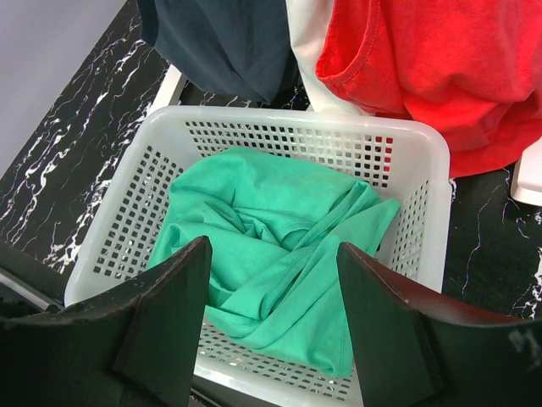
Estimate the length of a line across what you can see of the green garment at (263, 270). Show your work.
Physical span ≈ 20.2 cm
Opposite edges: (241, 345), (296, 160)
Apparent span = √((296 - 241)² + (345 - 160)²) = 193 px
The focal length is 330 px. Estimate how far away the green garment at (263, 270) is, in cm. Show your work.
Distance from the camera = focal length × physical span / apparent span = 330 × 20.2 / 193 = 34.5 cm
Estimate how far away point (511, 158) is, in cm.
36.2
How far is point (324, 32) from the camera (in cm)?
25.9
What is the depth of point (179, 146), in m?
0.438
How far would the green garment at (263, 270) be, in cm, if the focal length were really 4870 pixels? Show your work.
Distance from the camera = focal length × physical span / apparent span = 4870 × 20.2 / 193 = 509.7 cm
